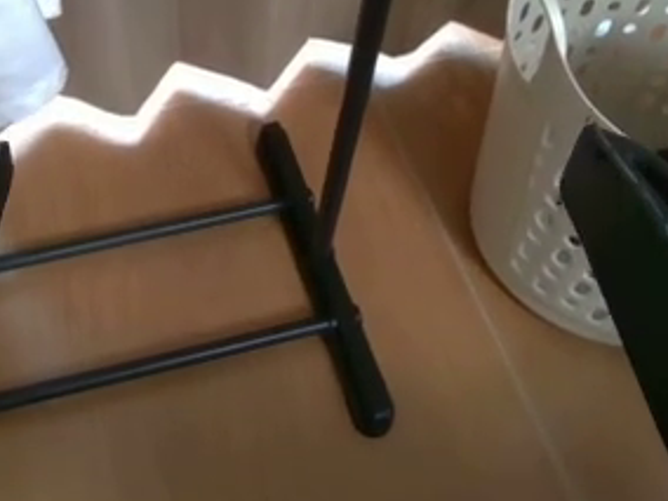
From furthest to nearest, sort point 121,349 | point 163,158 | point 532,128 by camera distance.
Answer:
point 163,158 → point 121,349 → point 532,128

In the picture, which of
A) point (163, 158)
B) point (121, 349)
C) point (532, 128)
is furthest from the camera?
point (163, 158)

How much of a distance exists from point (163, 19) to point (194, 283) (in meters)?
0.32

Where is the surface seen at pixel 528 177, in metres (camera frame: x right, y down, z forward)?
(0.181, -0.071, 0.761)

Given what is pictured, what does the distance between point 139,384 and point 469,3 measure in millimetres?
649

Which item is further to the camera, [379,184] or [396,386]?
[379,184]

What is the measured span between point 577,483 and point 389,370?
214 mm

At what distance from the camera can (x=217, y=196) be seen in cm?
96.3

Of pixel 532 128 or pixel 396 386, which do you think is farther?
pixel 396 386

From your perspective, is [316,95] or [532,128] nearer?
[532,128]

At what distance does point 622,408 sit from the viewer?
879 millimetres

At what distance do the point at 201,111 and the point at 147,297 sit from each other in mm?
295

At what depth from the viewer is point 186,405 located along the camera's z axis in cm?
81.4

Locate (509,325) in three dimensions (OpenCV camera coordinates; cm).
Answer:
(19.4, 8.3, 91.6)

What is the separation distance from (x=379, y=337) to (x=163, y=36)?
441 millimetres

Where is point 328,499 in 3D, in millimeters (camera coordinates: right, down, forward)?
(-9, 245, 785)

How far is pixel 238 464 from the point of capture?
31.10 inches

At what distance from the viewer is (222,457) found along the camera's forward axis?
0.79m

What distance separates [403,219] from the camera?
97.8 centimetres

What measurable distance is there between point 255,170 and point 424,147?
23.2 centimetres

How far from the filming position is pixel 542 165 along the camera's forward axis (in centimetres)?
73.2

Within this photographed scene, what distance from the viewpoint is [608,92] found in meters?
1.02

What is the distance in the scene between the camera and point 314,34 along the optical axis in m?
1.02
